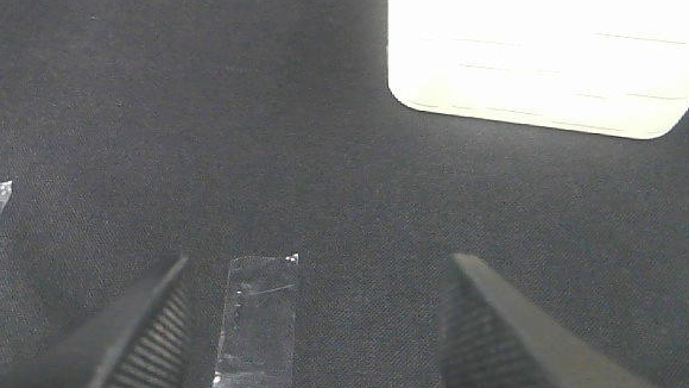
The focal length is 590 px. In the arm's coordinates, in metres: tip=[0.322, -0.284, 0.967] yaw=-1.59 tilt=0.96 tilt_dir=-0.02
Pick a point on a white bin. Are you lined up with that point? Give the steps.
White bin: pixel (542, 32)
Going straight down, the gripper lands: below the picture
Gap right in the picture ≈ 0.150 m
Gap up in the picture ≈ 0.226 m
Picture right, in the arm's axes = (cos(yaw), sin(yaw)) = (cos(-1.59), sin(-1.59)) = (-0.019, -1.000)
Picture up, in the arm's axes = (-sin(yaw), cos(yaw)) = (1.000, -0.019)
Move = gap right × picture right + gap up × picture up = 0.150 × (-0.019, -1.000) + 0.226 × (1.000, -0.019) = (0.223, -0.154) m
Target = tip + move = (0.322, -0.284) + (0.223, -0.154) = (0.545, -0.438) m
Length of the move = √(0.223² + (-0.154)²) = 0.271 m
Lined up (within 0.02 m)? 0.271 ≥ 0.02, so no
